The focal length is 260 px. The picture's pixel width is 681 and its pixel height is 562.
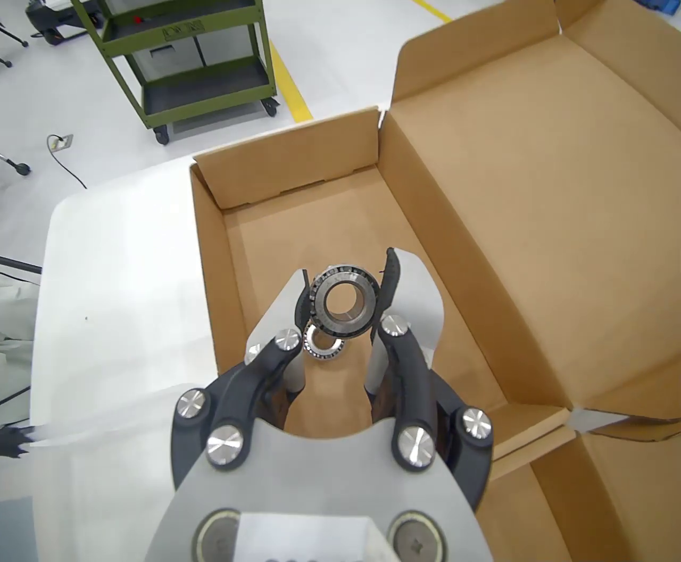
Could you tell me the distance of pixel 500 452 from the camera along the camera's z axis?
13.9 centimetres

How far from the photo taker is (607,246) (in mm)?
166

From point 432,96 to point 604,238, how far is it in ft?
0.655

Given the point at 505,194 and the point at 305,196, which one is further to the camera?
the point at 305,196

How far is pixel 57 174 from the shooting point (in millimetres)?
1185

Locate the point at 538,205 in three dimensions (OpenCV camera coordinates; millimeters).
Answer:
(161, -50, 189)

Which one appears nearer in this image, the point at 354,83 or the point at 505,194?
the point at 505,194

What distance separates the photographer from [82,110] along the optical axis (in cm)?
140.2

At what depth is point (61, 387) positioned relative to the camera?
23.1 centimetres

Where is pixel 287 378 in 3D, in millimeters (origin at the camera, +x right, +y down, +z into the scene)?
(-15, 37, 86)

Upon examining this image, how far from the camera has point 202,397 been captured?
0.235ft

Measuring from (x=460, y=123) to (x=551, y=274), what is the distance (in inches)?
6.23

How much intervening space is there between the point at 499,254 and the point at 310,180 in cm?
21.0

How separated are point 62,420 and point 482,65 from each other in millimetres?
544

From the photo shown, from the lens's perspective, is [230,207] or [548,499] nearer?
[548,499]

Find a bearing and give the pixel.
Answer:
(346,305)

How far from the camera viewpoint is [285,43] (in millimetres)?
1595

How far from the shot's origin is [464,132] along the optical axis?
22.8cm
